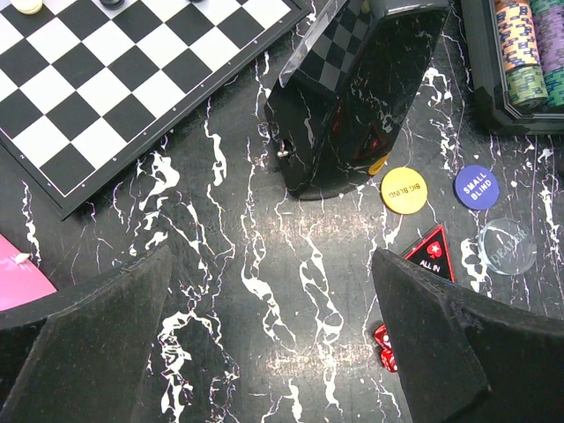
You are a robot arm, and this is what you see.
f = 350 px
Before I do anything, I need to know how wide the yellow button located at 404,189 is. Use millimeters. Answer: 48 mm
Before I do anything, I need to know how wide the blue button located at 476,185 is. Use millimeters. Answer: 48 mm
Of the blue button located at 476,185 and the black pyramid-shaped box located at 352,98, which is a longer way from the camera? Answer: the blue button
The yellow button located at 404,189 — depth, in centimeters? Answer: 34.7 cm
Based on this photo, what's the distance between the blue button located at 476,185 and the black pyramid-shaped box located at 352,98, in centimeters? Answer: 22.6 cm
